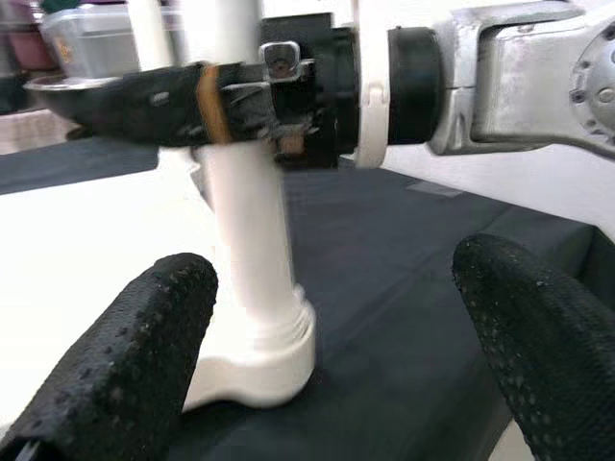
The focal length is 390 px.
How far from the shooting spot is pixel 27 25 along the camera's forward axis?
0.832 metres

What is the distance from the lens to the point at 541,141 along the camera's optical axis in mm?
141

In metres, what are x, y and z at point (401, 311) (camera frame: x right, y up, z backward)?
(0.066, -0.061, -0.294)

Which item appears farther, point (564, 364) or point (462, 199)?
point (462, 199)

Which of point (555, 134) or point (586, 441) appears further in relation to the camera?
point (555, 134)

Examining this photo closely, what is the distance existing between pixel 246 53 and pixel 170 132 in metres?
0.040

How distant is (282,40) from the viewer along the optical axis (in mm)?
136

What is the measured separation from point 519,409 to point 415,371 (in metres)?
0.180

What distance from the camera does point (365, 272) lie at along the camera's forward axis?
1.120 feet

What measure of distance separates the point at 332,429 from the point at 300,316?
0.208 ft

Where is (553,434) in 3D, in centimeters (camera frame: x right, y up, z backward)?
(4.1, -3.4, -6.6)

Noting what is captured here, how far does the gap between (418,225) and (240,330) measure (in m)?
0.261

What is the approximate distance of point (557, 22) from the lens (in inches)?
4.96

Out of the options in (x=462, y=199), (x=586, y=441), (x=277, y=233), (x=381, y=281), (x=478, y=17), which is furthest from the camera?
(x=462, y=199)

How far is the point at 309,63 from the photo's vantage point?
0.441 feet

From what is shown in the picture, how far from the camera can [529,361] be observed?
0.071m

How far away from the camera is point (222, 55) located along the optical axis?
13.9 centimetres

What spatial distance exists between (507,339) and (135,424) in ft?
0.229

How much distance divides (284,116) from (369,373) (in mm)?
173

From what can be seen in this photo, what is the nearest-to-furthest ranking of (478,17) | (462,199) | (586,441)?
(586,441)
(478,17)
(462,199)

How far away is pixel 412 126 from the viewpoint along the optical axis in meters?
0.148

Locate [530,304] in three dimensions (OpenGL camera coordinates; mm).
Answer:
(40, -14, -72)

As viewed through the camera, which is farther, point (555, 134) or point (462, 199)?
point (462, 199)
